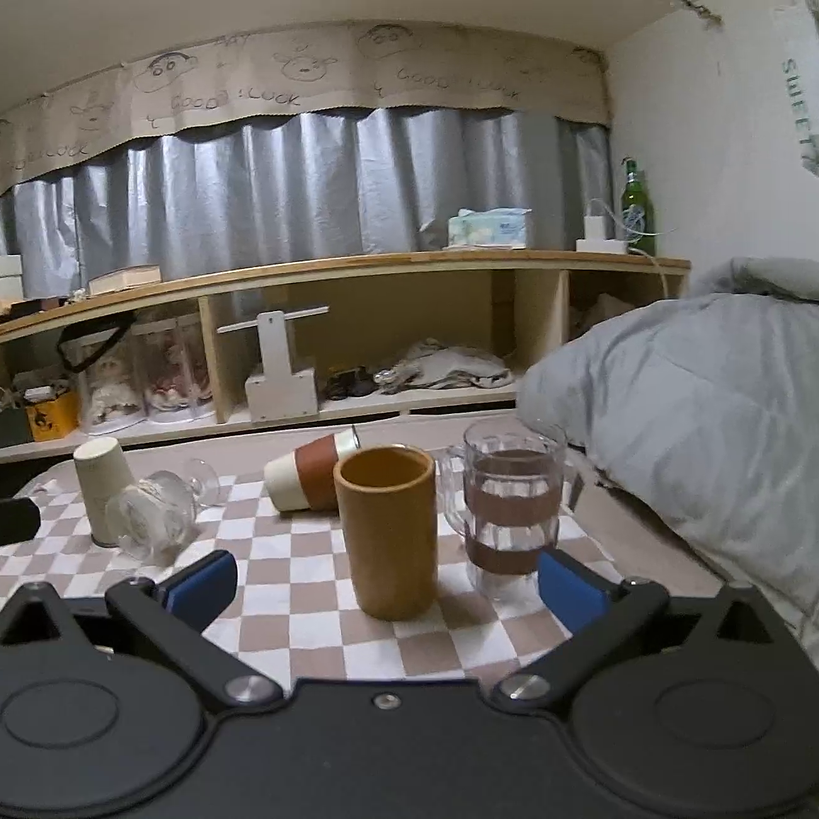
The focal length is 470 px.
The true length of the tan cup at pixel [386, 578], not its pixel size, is 12.9 cm.
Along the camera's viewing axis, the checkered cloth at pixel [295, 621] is 33.3 cm out.
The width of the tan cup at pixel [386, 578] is 6.2 cm.
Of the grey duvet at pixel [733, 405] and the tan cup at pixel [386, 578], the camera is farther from the grey duvet.
